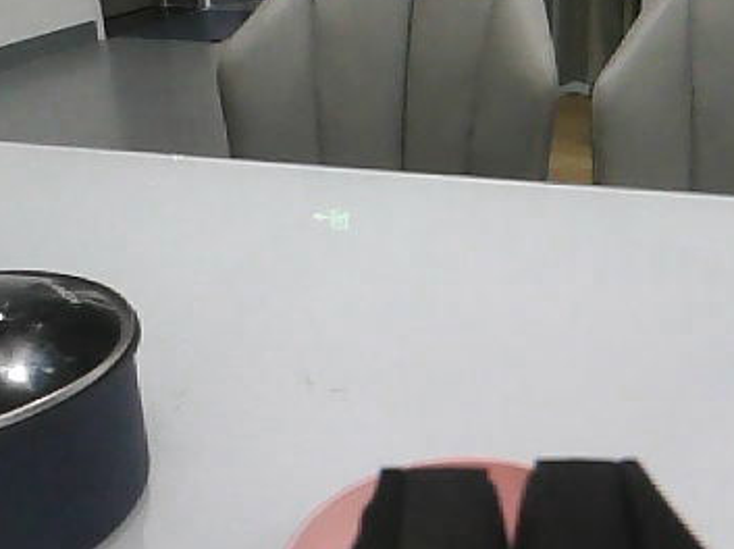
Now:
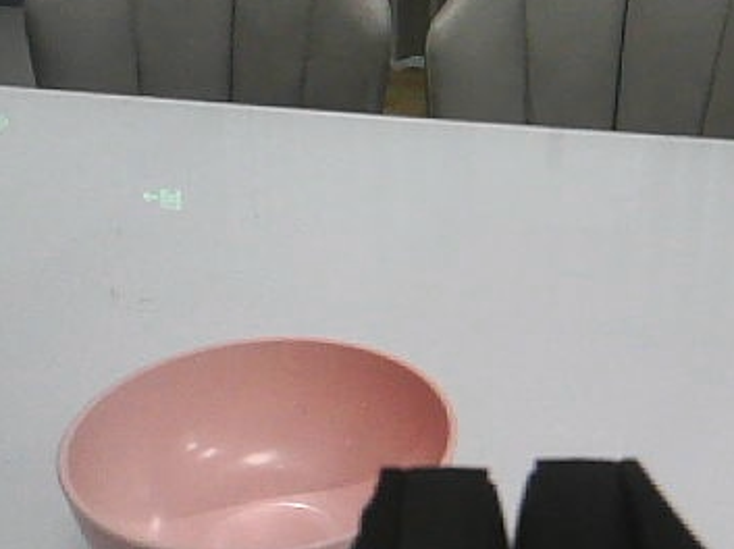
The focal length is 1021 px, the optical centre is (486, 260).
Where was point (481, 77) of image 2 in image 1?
[646, 130]
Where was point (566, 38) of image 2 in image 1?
out of view
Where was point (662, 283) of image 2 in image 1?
out of view
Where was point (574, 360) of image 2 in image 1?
out of view
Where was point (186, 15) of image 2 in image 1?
[362, 72]
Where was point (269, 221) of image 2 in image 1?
[446, 303]
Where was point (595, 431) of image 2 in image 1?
out of view
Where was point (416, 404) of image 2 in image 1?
hidden
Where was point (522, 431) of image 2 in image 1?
hidden
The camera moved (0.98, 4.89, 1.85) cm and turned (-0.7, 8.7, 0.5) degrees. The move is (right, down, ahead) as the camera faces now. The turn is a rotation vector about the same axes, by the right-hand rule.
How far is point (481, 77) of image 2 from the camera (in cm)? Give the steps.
Same point in image 1: (646, 130)
Lens distortion: small
With the camera's turn undone = (646, 130) rotated by (0.7, -8.7, -0.5) degrees = (489, 118)
Parallax in y = 118 - 77 = 41 px
Pixels from centre = 118 - 260 = -142 px
Depth = (focal length * move down - pixels from centre * move ahead) / parallax = (1021 * 4.89 - (-142) * 1.85) / 41 = (4992.69 - (-262.7)) / 41 = 5255.39 / 41 = 128.2 cm
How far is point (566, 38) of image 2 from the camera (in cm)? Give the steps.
Same point in image 1: out of view, so can't triangulate
Depth: about 133.1 cm
